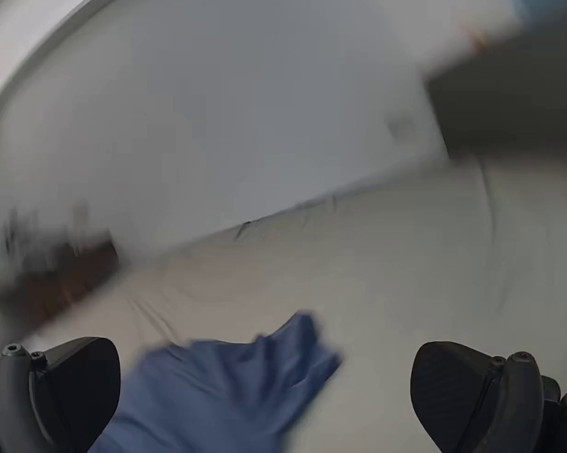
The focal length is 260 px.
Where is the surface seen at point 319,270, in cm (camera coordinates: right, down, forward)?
(9.4, 11.6, 68.6)

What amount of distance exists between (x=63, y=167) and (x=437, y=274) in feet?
7.29

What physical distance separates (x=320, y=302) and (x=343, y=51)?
4.515 ft

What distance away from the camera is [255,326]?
50.0 centimetres

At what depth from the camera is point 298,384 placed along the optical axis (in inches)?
12.59

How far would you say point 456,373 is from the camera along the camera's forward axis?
0.06 meters

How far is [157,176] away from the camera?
4.789ft

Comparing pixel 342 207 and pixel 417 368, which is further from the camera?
pixel 342 207

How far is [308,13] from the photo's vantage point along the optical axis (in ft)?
3.88

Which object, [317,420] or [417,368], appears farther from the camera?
[317,420]

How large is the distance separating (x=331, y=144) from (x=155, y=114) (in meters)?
1.05

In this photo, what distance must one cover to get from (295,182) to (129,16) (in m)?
1.59

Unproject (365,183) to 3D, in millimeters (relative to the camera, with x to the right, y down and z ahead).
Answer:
(472, -242, 1457)

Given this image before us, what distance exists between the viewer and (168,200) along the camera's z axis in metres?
1.50

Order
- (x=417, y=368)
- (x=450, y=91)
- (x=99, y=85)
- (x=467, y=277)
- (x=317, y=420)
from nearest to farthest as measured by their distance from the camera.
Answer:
(x=417, y=368)
(x=317, y=420)
(x=467, y=277)
(x=450, y=91)
(x=99, y=85)

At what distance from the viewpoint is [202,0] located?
1.15 m

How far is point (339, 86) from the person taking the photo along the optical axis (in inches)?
51.58

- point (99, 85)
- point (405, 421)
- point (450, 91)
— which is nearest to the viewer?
point (405, 421)

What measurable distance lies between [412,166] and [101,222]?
206.7 centimetres

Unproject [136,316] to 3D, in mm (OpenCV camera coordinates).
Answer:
(-384, 244, 600)

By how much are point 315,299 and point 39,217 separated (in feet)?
7.59

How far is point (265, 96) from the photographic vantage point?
4.370 ft

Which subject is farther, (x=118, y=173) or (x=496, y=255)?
(x=118, y=173)
